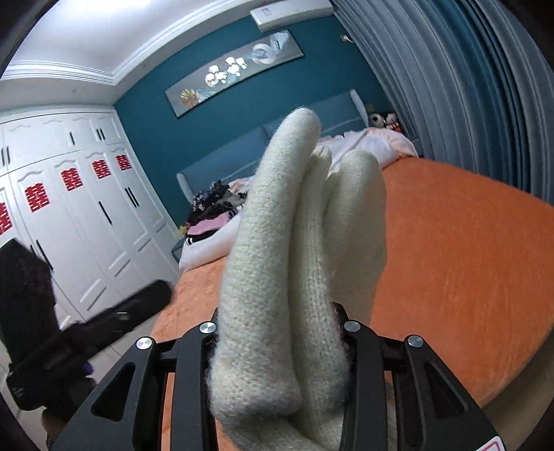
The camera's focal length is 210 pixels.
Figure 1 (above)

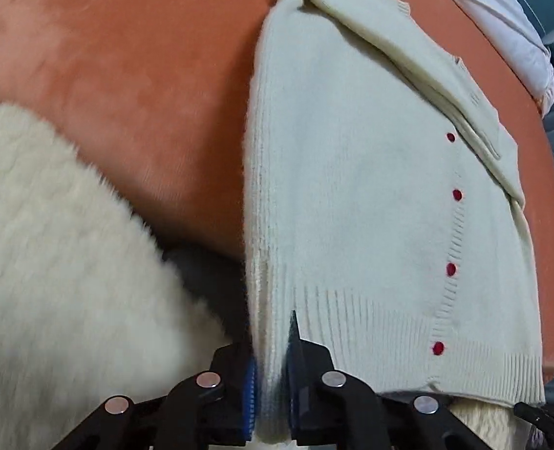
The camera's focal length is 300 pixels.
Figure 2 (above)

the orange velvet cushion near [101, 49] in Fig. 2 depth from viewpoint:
0.15 m
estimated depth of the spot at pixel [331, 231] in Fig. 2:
0.17 m
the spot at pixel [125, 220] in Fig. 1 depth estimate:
1.55 m
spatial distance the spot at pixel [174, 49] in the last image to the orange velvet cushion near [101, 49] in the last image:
0.05 m
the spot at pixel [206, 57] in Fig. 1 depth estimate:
1.58 m
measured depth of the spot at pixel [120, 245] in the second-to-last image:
1.40 m
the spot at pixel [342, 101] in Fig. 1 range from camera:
1.70 m
